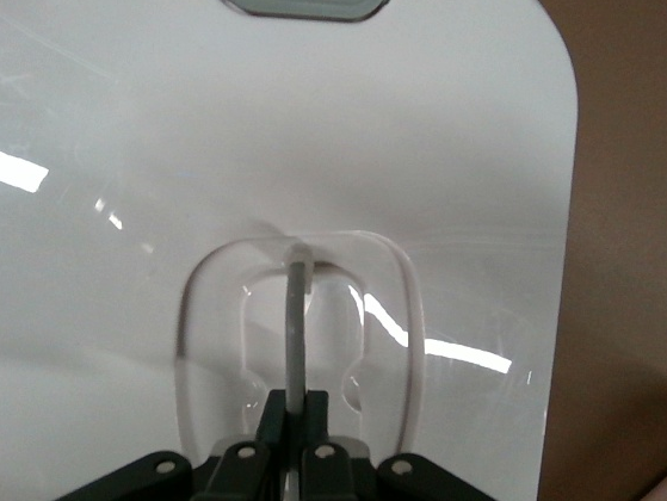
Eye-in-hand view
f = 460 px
- the point at (597, 341) depth (from camera) (metres): 0.426
- camera depth of the point at (230, 273) (metres): 0.169
- further back: the point at (130, 94) or the point at (572, 323): point at (572, 323)
